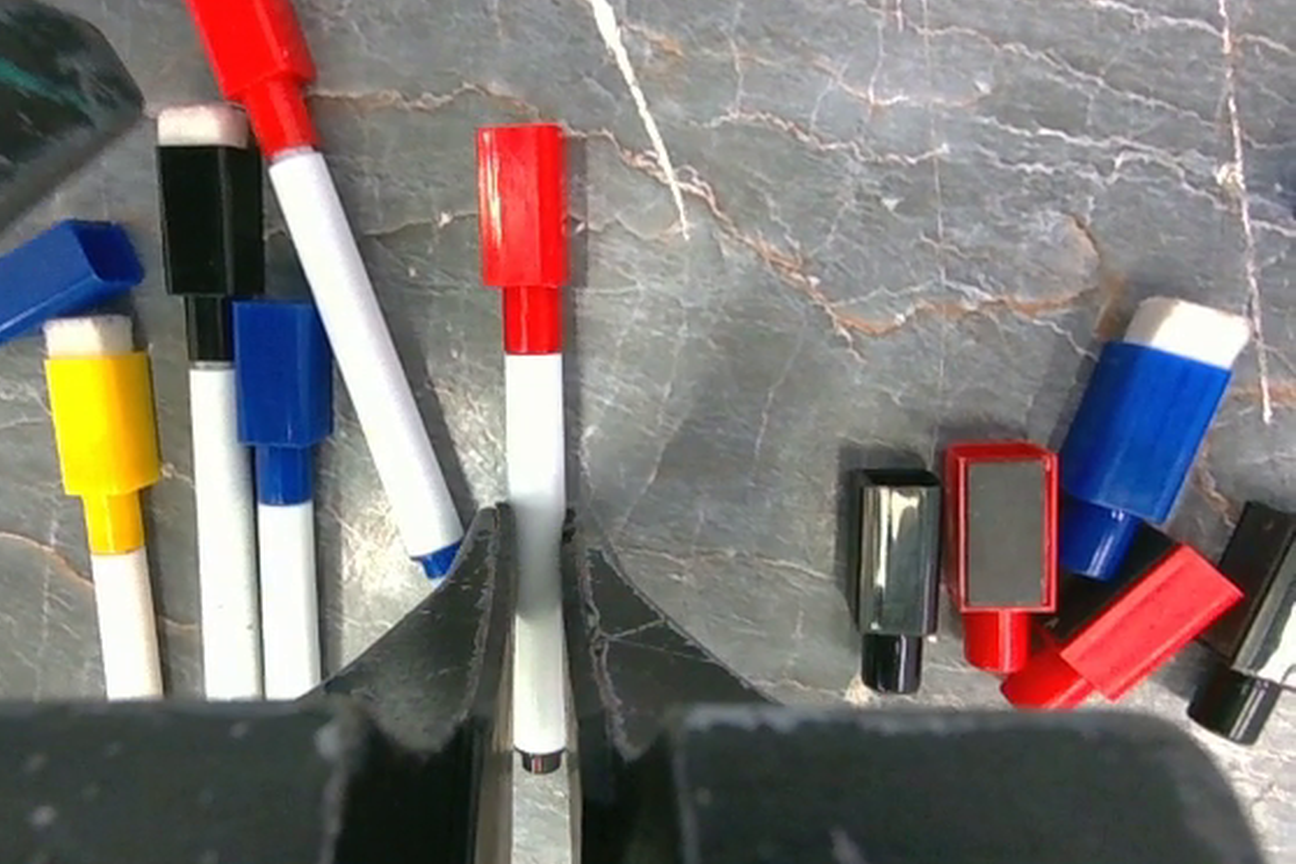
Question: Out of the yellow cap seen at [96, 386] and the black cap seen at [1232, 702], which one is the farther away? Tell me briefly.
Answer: I'd go with the yellow cap.

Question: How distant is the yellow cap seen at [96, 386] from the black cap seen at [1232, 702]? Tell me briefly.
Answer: approx 18.2 centimetres

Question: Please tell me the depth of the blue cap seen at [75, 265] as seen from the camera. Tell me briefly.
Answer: 14.7 centimetres from the camera.

